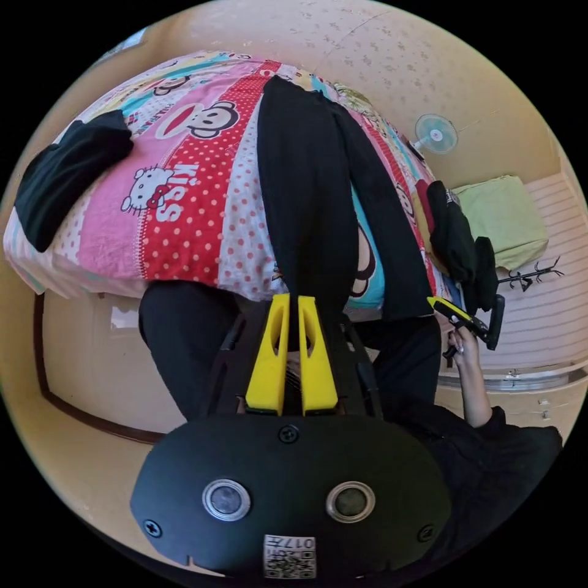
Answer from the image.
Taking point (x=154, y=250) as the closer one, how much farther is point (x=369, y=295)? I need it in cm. 13.6
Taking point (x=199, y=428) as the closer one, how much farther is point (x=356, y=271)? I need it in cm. 22.6
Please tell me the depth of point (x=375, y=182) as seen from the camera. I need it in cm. 34.3
